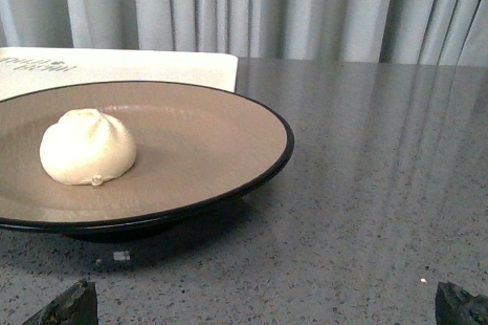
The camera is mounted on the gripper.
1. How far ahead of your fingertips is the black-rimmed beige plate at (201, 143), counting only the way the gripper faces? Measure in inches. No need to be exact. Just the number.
8
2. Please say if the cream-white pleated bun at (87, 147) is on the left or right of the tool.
left
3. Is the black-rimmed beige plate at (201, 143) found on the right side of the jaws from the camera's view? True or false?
false
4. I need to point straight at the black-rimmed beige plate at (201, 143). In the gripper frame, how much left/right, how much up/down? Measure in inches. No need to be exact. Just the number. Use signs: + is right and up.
[-1, -2]
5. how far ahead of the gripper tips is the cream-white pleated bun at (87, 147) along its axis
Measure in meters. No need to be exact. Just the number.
0.15
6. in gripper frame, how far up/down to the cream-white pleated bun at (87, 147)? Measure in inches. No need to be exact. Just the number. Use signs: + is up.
-1
